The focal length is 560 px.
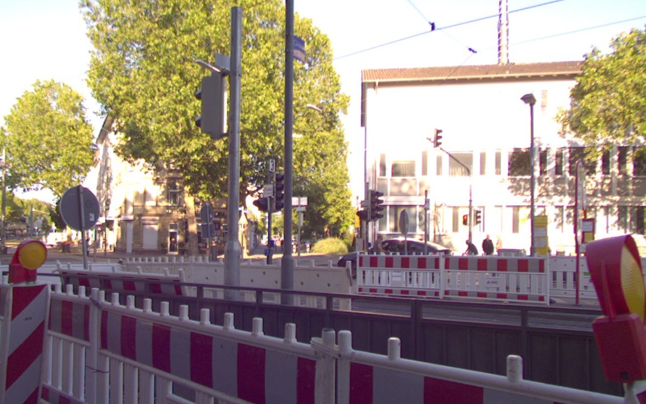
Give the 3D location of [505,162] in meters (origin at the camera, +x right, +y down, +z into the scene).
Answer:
(11.86, -2.50, 38.88)

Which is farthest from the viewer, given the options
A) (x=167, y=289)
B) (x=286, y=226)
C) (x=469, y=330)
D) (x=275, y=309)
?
(x=469, y=330)

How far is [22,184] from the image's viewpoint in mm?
57498

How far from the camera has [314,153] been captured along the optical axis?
55016 millimetres

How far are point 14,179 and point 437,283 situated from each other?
57.1 metres

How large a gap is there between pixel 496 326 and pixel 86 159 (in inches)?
2094

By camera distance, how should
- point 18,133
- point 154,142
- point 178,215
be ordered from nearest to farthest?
point 154,142, point 178,215, point 18,133

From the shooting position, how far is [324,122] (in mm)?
52190

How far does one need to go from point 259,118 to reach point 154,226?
73.1 feet

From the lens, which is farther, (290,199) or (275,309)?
(275,309)

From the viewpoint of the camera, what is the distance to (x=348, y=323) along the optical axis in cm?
998

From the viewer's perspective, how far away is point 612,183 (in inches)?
1512

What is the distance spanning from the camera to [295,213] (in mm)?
5003

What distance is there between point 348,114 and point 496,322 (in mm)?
39889

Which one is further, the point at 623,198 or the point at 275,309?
the point at 623,198

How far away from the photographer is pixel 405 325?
33.1 ft

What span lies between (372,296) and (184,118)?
31.3 meters

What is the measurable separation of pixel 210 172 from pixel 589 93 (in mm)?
24829

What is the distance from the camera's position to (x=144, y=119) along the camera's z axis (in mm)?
37590

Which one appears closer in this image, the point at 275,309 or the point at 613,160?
the point at 275,309

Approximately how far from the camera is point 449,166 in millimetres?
41858

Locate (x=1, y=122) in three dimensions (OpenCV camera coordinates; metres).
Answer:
(-35.59, -8.64, 58.22)

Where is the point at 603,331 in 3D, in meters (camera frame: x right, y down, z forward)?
(4.56, 2.09, 9.79)
